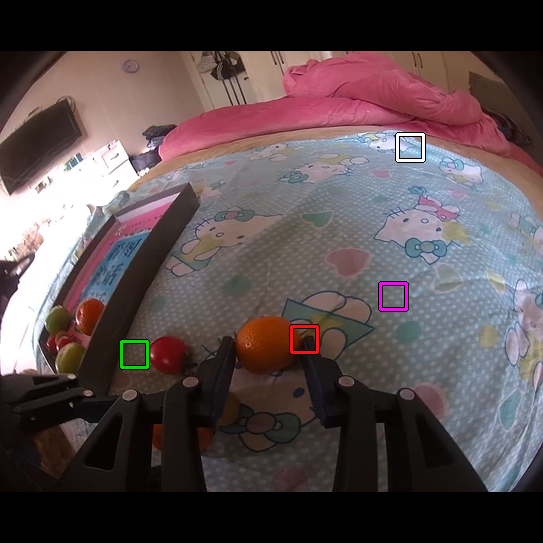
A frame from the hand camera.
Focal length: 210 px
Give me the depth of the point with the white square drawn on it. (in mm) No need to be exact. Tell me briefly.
Approximately 247 millimetres.

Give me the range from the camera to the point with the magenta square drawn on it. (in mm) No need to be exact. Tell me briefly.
124 millimetres.

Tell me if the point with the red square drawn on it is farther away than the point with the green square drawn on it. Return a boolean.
False

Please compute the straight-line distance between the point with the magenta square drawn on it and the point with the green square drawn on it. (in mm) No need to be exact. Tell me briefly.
213 millimetres or so.

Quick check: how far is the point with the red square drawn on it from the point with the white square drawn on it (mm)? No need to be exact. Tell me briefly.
That's roughly 395 millimetres.

